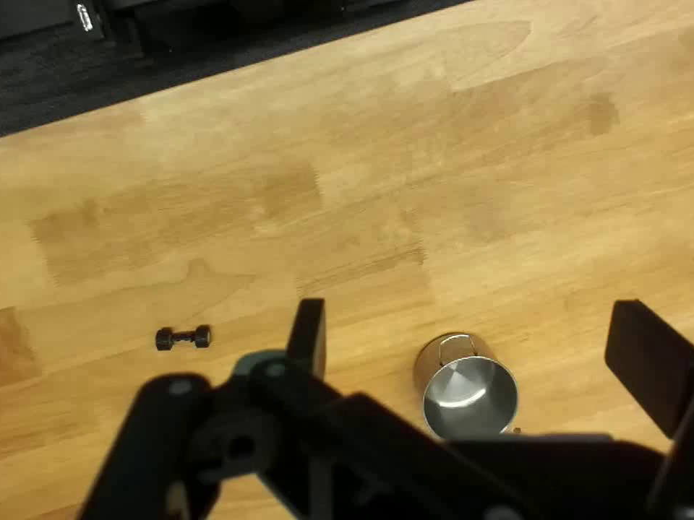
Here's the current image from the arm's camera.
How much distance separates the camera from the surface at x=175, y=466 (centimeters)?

8.7 cm

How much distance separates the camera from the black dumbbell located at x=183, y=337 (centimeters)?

53.4 cm

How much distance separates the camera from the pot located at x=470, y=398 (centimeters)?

56.5 cm

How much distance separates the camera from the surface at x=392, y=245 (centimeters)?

52.4 cm

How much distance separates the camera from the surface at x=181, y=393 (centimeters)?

10.5 cm

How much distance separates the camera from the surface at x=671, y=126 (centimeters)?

50.2 cm

